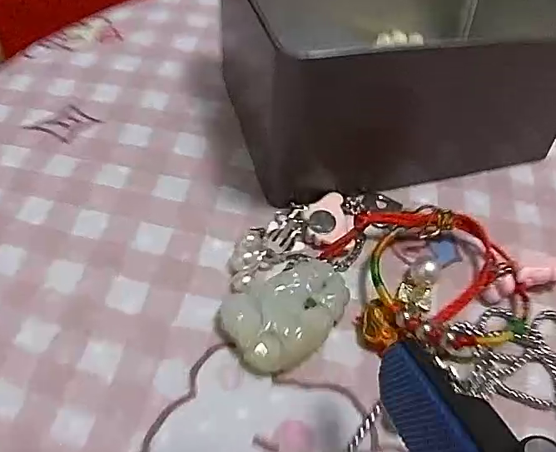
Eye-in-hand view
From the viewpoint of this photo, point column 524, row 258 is 18.5 cm away.
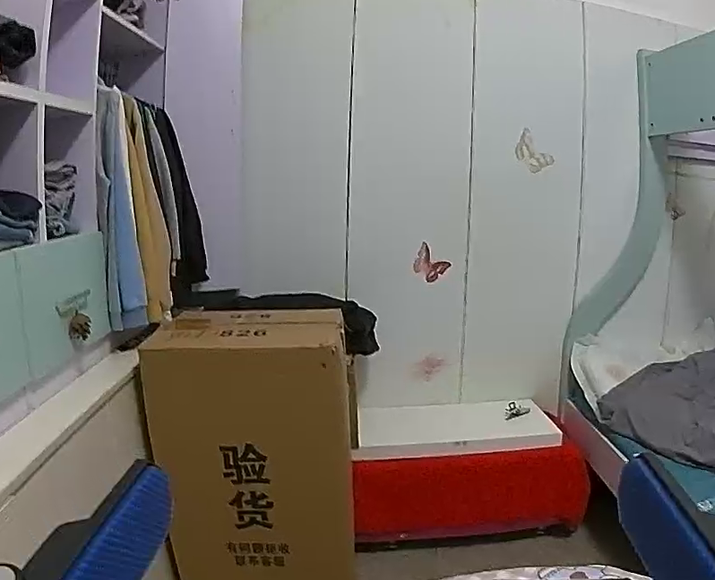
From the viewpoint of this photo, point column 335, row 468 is 116.2 cm away.
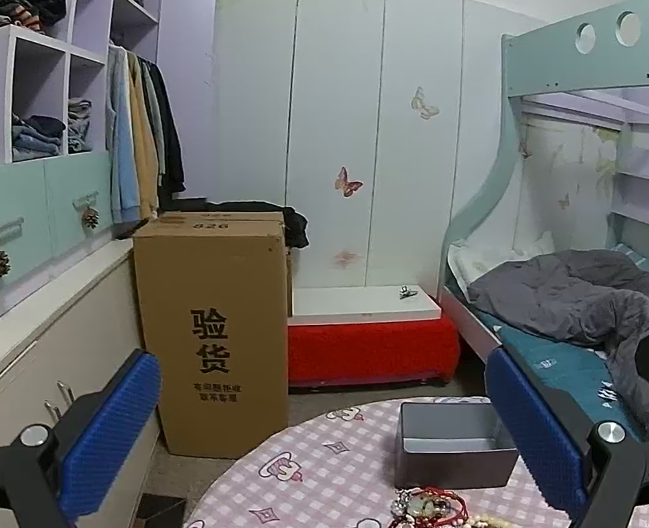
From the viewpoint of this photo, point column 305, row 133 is 167.1 cm away.
